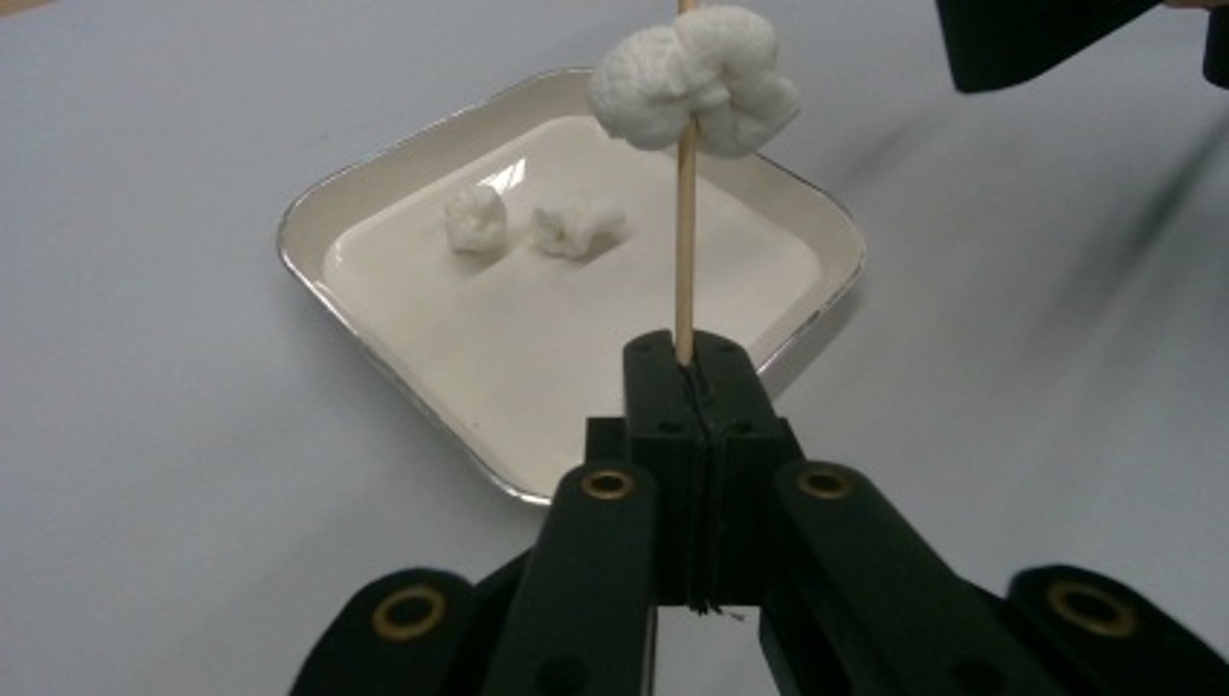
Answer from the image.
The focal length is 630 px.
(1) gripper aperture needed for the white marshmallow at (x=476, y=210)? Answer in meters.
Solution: 0.019 m
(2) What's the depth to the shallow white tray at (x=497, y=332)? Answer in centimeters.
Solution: 19.9 cm
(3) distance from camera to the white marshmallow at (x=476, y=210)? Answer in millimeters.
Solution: 203 mm
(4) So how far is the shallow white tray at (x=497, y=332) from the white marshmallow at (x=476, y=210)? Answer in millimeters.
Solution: 40 mm
